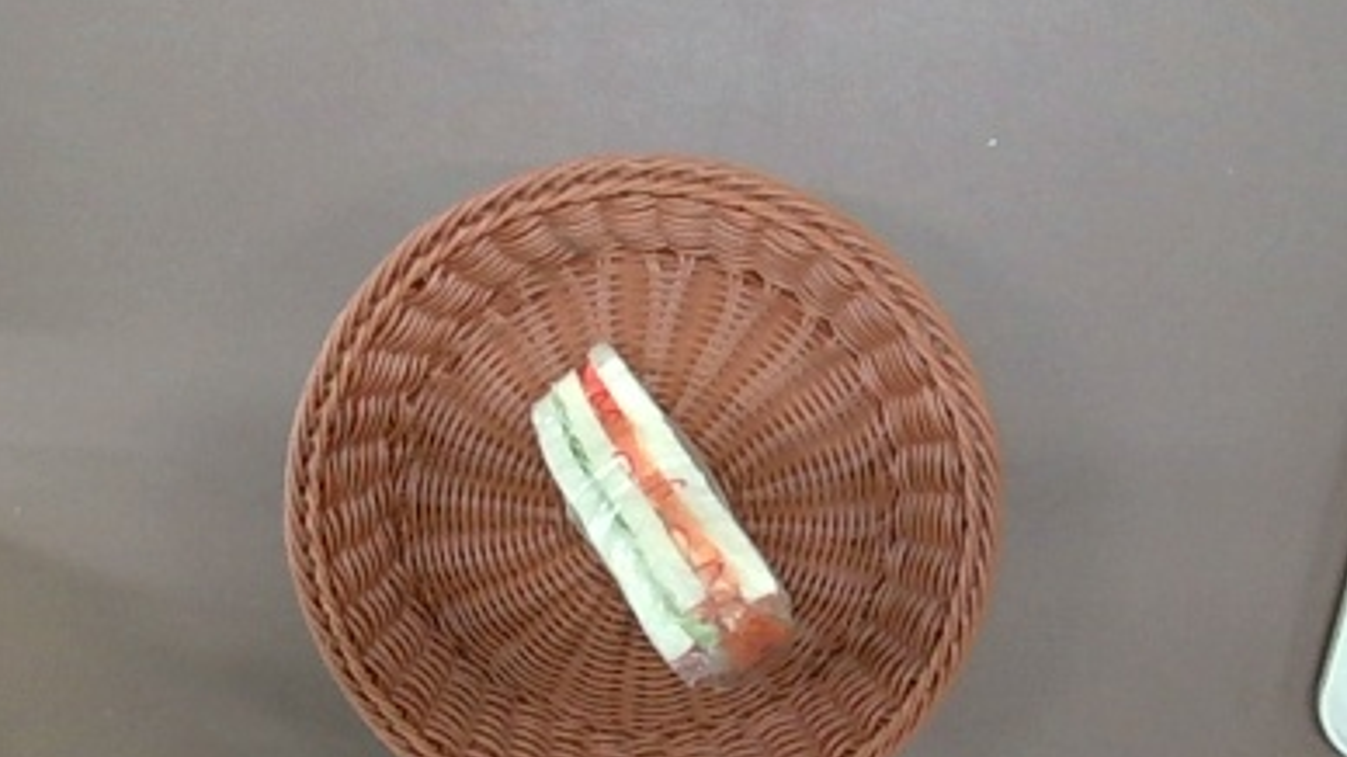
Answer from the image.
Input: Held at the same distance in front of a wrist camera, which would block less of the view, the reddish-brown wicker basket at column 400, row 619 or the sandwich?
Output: the sandwich
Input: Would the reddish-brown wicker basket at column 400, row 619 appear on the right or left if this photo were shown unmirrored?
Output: left
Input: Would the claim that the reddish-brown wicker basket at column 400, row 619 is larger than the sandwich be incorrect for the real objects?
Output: no
